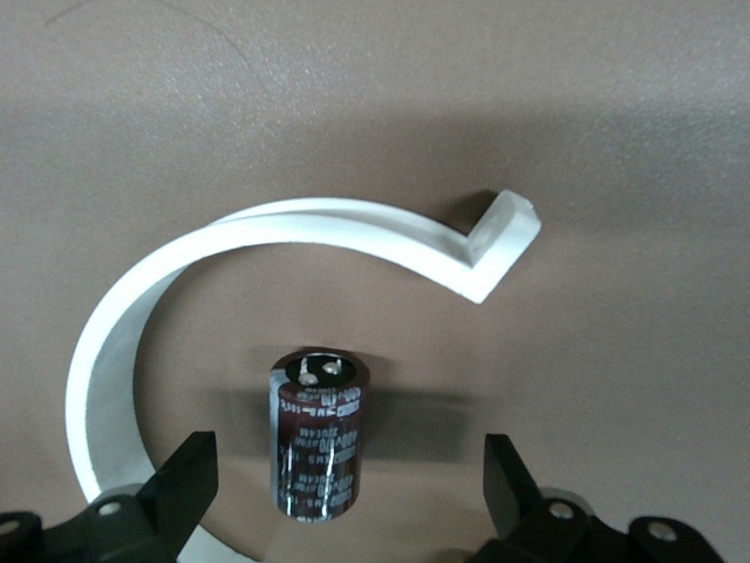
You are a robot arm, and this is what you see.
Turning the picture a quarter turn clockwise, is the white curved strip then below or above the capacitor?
above
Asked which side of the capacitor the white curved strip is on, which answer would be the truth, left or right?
left
